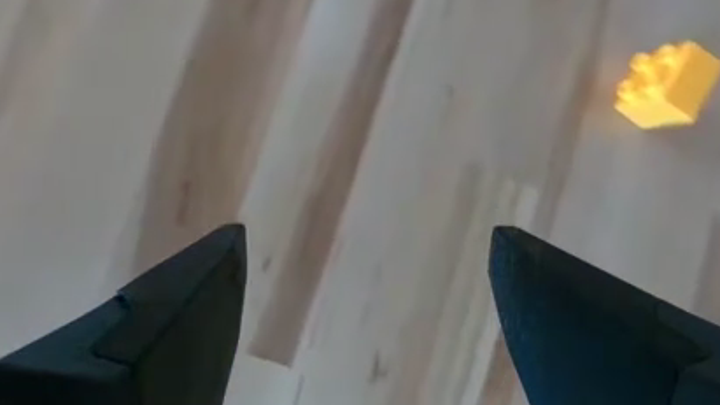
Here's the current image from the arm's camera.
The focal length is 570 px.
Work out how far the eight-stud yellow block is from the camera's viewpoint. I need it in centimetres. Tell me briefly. Around 25.1 cm.
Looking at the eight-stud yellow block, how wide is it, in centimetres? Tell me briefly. About 3.7 cm.
